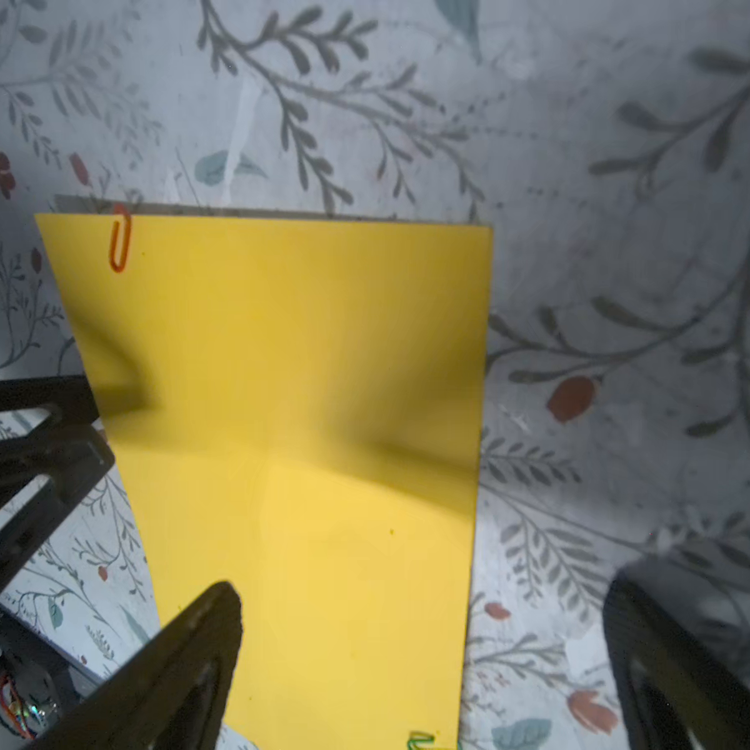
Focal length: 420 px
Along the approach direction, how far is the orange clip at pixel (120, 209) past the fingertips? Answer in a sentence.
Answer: In the gripper's forward direction, the gap from the tips to the orange clip at pixel (120, 209) measures 70 millimeters.
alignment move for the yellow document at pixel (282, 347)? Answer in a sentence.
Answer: Lining the jaws up with the yellow document at pixel (282, 347) requires a translation of 40 millimeters left and 42 millimeters up.
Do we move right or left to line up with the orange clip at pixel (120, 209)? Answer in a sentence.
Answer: To line up with the orange clip at pixel (120, 209), the gripper must shift left.
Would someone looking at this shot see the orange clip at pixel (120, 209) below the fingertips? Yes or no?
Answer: No.
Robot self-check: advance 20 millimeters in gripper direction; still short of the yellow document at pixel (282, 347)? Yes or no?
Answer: yes
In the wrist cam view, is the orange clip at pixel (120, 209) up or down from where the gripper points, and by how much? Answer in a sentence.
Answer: In the eye-in-hand camera, the up/down gap between the gripper's aim and the orange clip at pixel (120, 209) is 71 millimeters up.
